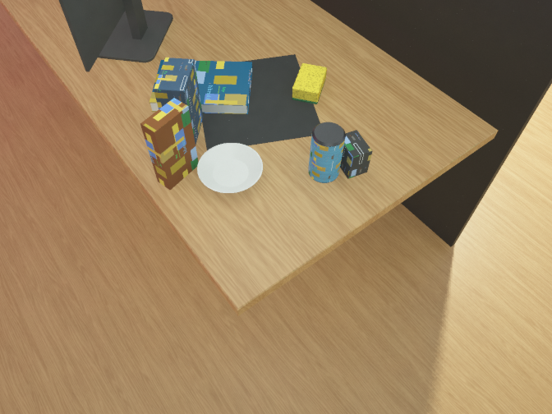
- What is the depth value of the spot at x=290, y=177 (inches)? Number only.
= 41.0
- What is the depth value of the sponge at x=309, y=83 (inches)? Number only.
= 45.8
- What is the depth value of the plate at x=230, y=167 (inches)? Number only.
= 41.4
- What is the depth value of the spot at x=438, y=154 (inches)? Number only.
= 42.7
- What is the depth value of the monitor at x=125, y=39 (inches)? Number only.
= 51.2
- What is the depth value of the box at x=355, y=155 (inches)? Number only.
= 38.9
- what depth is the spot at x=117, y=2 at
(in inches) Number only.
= 46.9
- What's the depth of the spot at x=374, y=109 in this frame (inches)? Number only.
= 45.9
